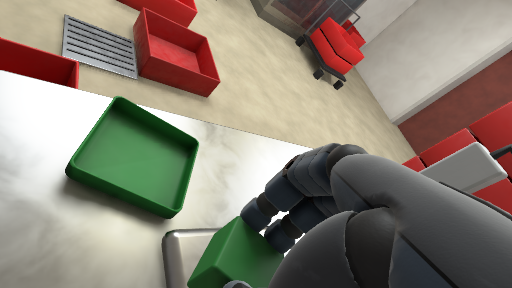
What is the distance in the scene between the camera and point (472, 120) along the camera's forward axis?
4930 mm

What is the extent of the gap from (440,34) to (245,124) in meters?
4.91

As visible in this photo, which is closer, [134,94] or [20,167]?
[20,167]

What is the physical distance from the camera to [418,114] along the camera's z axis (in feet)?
18.27

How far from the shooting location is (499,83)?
4745 millimetres

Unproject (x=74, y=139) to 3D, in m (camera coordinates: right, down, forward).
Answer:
(-0.211, -0.005, 0.340)

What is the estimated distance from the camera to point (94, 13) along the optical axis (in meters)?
1.90

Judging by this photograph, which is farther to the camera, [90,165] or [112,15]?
[112,15]

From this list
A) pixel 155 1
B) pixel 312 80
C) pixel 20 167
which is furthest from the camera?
pixel 312 80

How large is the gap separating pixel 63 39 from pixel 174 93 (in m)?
0.66

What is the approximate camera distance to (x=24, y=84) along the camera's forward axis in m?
0.34

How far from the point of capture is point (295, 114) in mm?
3017

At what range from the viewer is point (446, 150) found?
4.335ft

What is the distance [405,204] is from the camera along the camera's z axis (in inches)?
2.60

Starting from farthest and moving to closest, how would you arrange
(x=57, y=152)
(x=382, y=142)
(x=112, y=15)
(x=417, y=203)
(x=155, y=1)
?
(x=382, y=142)
(x=155, y=1)
(x=112, y=15)
(x=57, y=152)
(x=417, y=203)

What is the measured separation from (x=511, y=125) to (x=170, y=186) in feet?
4.54

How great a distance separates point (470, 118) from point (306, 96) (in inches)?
131.93

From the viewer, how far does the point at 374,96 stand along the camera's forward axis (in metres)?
6.04

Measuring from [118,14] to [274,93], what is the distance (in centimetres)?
152.9

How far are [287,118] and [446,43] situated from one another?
4.18 meters

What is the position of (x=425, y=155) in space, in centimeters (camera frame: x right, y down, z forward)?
(79.9, 5.4, 138.1)

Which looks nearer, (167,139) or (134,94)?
(167,139)

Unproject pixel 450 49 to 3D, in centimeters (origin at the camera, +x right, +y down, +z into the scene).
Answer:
(341.9, -166.1, 514.8)
